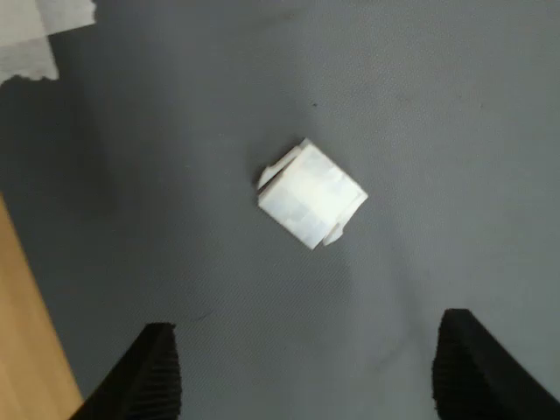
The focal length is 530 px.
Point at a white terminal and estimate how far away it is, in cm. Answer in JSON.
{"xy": [311, 193], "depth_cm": 16.1}
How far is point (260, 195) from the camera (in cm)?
16.6
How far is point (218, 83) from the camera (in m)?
0.162
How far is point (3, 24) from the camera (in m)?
0.153
